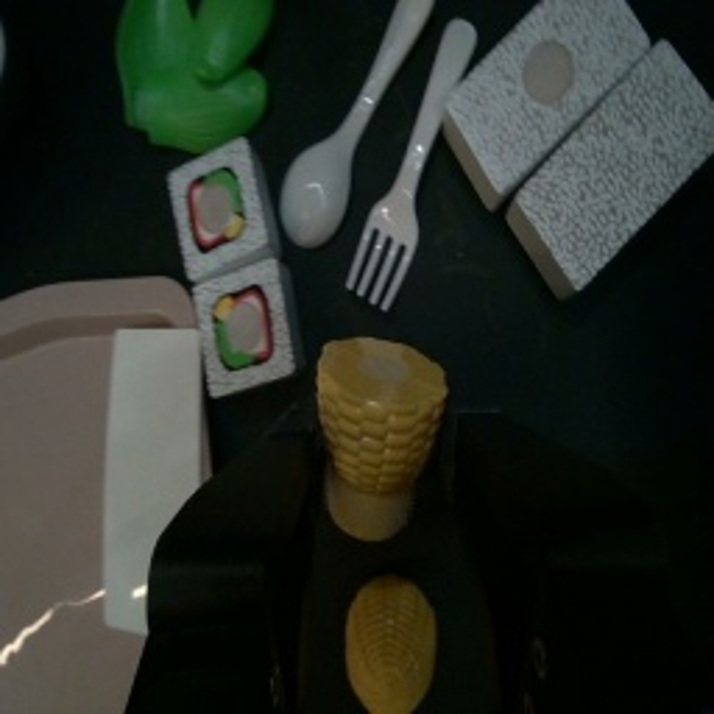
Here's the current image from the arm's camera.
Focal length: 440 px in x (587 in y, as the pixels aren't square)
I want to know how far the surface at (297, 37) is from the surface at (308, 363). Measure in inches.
4.1 inches
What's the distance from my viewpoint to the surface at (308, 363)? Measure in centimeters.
18.1 centimeters
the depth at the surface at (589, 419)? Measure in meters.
0.167 meters
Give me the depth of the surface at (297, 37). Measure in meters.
0.187 meters
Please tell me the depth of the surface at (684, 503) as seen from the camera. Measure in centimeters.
16.2 centimeters
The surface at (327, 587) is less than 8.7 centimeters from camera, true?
No
